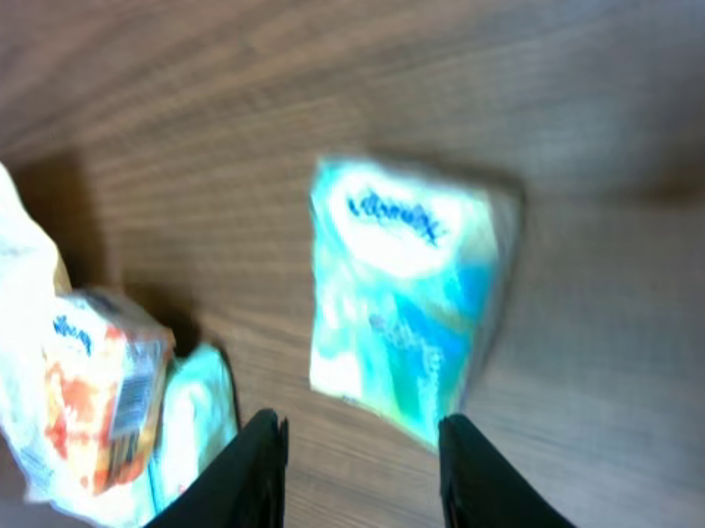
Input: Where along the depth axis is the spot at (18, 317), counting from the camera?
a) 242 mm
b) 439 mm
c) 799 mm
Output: a
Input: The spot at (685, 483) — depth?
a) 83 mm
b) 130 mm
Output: b
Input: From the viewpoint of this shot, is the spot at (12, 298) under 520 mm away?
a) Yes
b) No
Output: a
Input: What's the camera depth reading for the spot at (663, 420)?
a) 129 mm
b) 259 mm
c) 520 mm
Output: a
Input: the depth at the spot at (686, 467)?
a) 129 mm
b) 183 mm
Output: a
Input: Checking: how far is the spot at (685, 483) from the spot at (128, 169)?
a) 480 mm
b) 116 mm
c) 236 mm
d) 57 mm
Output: c
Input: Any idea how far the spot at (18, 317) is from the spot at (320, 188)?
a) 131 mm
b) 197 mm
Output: b
